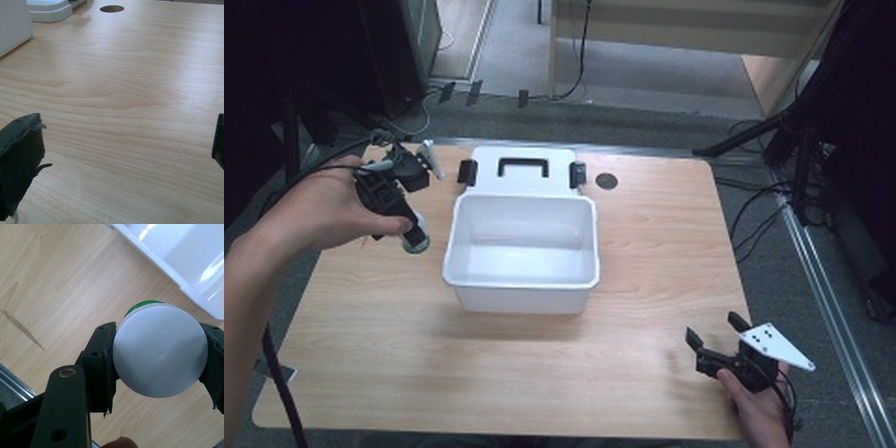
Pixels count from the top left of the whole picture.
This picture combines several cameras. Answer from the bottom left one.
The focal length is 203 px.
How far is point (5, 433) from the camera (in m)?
0.06
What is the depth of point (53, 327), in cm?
30.9
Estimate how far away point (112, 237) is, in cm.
27.4
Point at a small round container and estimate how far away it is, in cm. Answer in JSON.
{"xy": [160, 356], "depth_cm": 8.9}
